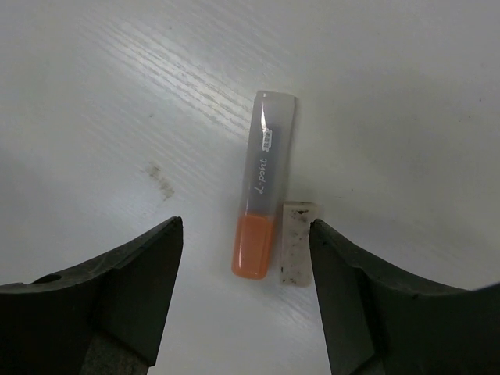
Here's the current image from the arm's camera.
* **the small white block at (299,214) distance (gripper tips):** 5 cm
